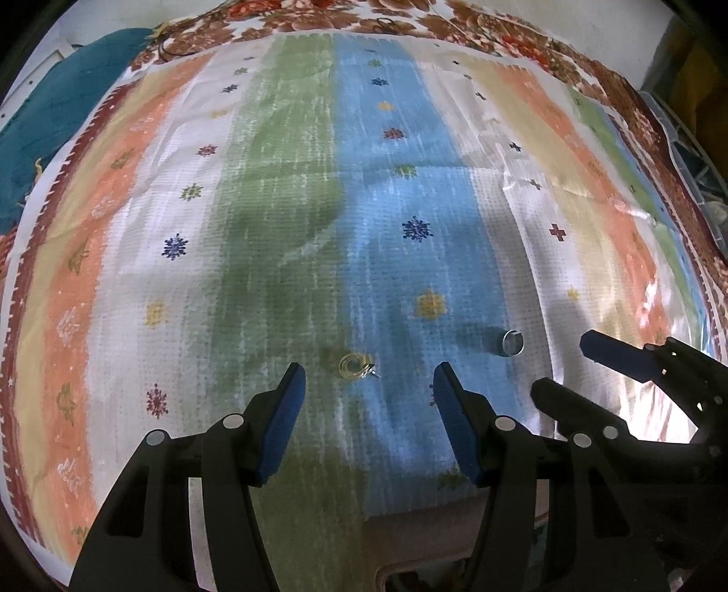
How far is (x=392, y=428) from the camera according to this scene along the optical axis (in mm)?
149

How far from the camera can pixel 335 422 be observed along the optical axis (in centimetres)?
14.6

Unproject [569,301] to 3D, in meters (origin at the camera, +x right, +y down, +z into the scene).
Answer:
(0.168, 0.000, 0.190)

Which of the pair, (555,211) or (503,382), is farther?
(555,211)

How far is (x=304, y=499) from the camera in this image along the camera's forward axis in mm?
131

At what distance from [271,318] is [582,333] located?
9.35 inches

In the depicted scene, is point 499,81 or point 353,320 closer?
point 353,320

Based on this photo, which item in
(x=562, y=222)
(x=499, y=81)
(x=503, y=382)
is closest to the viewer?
(x=503, y=382)

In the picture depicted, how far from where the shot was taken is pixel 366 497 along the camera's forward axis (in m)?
0.14

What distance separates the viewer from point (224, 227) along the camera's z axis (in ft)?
0.59

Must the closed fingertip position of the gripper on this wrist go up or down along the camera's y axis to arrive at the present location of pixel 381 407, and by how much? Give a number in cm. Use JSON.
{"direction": "down", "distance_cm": 2.6}

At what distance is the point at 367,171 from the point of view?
0.21m

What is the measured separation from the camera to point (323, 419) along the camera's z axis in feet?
0.48

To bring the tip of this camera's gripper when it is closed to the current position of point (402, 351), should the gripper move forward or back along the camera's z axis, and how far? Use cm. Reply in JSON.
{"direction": "forward", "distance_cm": 3.4}

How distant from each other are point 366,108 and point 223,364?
0.27m

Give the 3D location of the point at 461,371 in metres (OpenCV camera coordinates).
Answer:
(0.058, 0.043, 0.165)

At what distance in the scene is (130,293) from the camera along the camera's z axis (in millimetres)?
152

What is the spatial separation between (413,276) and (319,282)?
0.200 ft

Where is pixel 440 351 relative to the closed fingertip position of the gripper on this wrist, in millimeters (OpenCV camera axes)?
(45, -4, 37)

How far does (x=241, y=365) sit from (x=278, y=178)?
14.3 centimetres

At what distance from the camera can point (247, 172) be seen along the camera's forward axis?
0.651 ft

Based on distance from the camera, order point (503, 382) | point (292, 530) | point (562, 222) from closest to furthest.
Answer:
point (292, 530) < point (503, 382) < point (562, 222)

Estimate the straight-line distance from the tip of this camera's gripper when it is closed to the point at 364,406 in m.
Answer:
0.03

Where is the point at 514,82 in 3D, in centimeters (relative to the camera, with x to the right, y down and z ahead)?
(25.4, -38.0, 32.4)

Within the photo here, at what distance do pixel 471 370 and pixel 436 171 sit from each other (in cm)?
15.9

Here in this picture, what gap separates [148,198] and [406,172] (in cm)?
22.9
